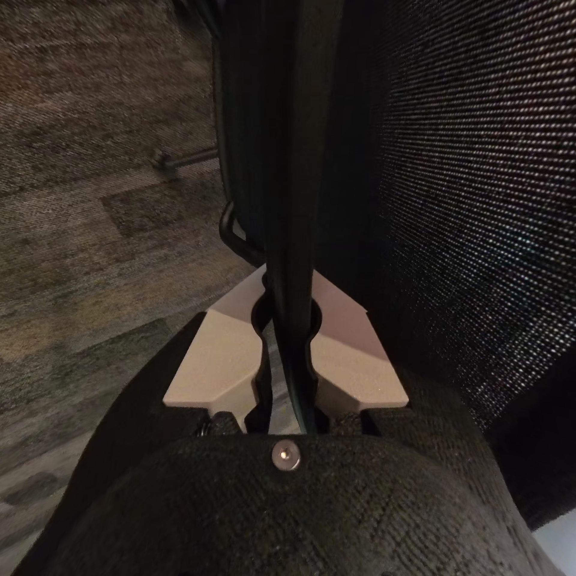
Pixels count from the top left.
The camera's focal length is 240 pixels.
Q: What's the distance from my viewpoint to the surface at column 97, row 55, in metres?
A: 0.609
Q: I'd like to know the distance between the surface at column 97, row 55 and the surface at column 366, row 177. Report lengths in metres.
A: 0.874
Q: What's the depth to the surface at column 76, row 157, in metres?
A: 0.682
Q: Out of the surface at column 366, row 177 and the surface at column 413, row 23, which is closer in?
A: surface at column 413, row 23
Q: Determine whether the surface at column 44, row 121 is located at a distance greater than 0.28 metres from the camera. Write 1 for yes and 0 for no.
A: 1
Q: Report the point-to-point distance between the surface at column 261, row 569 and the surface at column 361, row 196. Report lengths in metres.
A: 0.160
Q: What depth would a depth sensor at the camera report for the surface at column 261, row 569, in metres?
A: 0.037
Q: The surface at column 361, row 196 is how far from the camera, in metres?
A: 0.151
